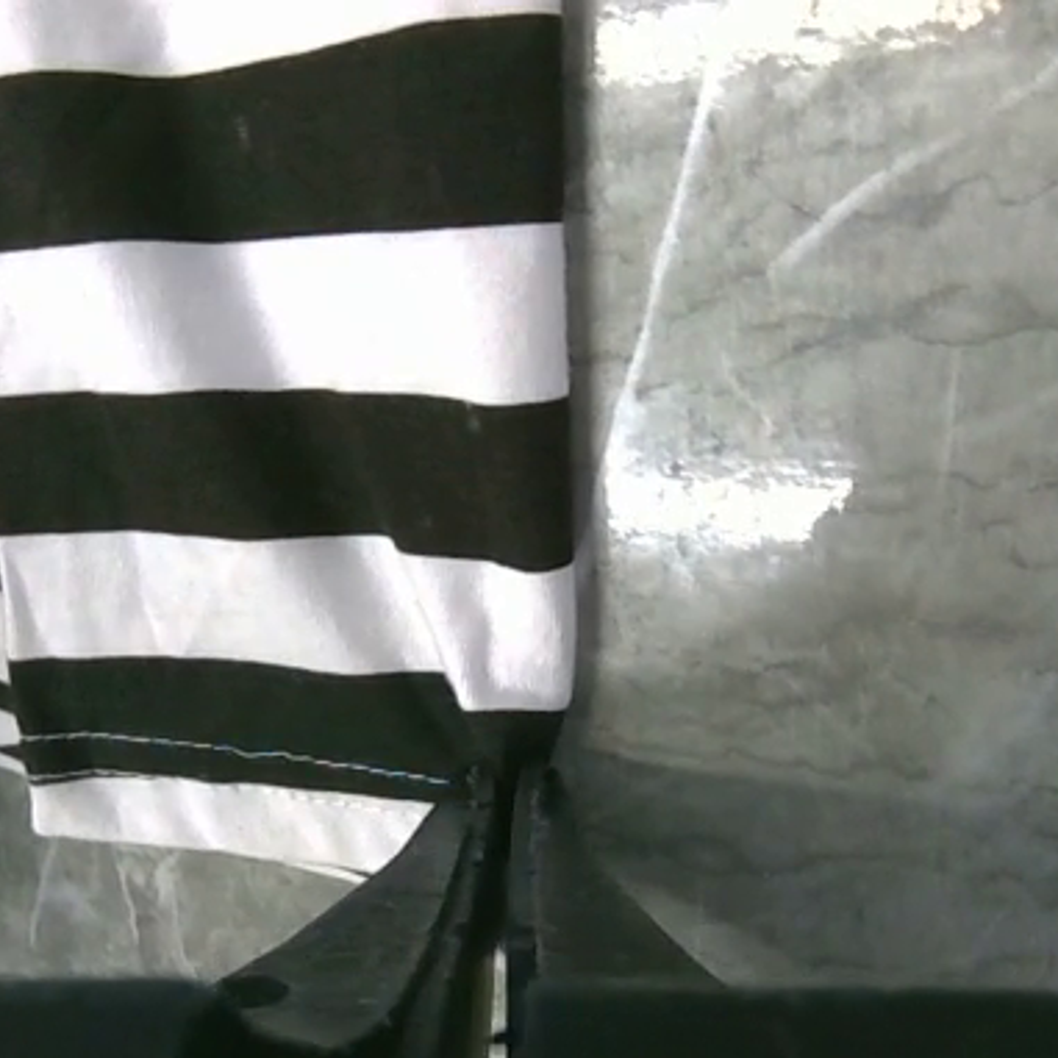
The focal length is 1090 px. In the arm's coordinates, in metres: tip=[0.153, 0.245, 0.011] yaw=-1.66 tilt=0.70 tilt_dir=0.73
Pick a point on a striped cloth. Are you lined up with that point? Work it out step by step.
Striped cloth: at (134, 320)
Where the gripper would land if lowered straight down: (526, 784)
Gap right in the picture: about -0.052 m
Gap up in the picture: about 0.061 m
Picture right, in the arm's axes = (cos(yaw), sin(yaw)) = (cos(-1.66), sin(-1.66)) = (-0.089, -0.996)
Picture up, in the arm's axes = (-sin(yaw), cos(yaw)) = (0.996, -0.089)
Move = gap right * picture right + gap up * picture up = -0.052 * (-0.089, -0.996) + 0.061 * (0.996, -0.089) = (0.065, 0.046) m
Goal = tip + move = (0.153, 0.245) + (0.065, 0.046) = (0.218, 0.291) m
Distance to move = sqrt(0.065^2 + 0.046^2) = 0.080 m
Lined up (within 0.02 m)? 0.080 >= 0.02, so no
